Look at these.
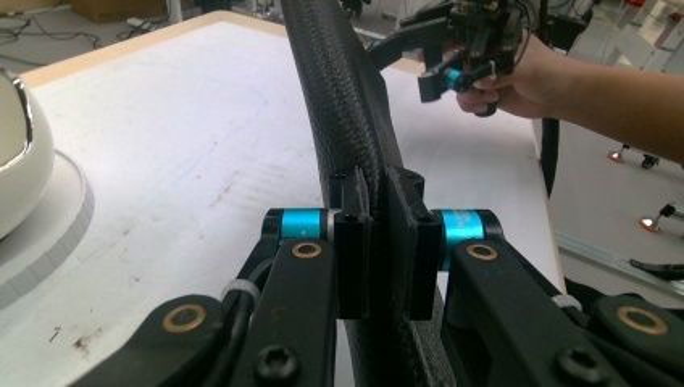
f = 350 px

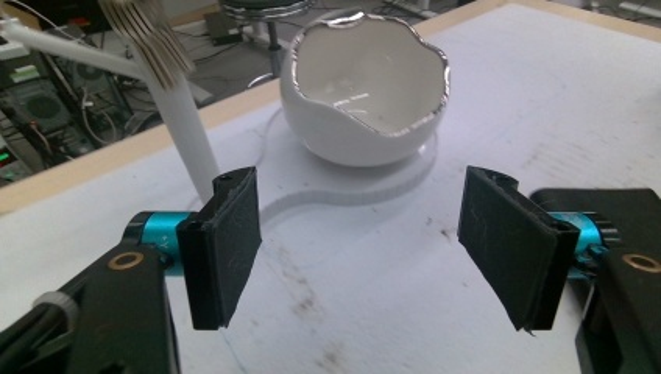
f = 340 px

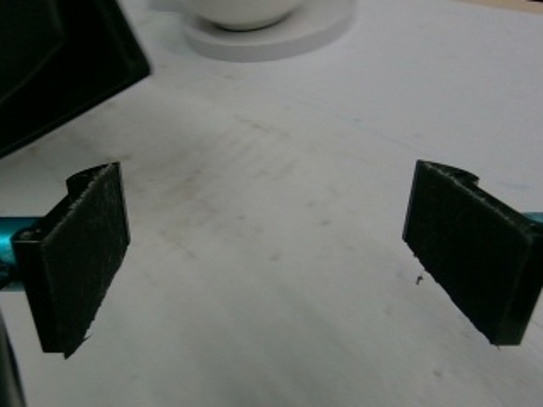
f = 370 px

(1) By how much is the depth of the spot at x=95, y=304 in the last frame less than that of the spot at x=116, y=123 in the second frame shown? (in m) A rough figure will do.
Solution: 1.30m.
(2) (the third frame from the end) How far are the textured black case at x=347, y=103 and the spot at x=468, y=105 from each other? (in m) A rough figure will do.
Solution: About 0.25m.
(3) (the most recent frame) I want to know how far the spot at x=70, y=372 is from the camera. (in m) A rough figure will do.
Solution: About 0.15m.
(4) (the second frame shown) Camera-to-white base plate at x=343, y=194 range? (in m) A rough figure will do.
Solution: About 0.28m.
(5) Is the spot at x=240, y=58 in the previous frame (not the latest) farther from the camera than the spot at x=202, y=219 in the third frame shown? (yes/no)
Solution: Yes.
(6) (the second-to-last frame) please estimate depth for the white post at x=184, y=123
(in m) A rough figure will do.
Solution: About 0.20m.
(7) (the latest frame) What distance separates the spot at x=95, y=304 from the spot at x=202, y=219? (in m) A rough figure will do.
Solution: About 0.12m.
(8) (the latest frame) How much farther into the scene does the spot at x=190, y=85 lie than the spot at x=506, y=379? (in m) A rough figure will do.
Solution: About 0.16m.
